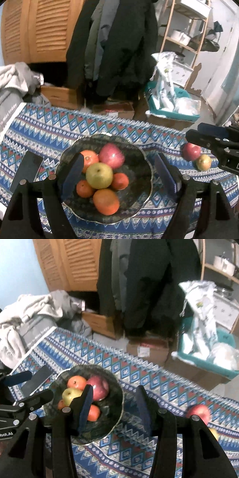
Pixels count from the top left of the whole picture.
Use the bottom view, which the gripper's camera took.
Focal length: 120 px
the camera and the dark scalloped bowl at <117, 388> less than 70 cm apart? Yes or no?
yes

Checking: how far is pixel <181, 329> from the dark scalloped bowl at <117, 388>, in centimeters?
42.4

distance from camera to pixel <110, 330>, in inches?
35.1

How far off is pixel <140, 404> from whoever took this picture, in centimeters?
9.7

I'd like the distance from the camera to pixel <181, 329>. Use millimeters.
496

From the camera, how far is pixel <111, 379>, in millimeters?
322

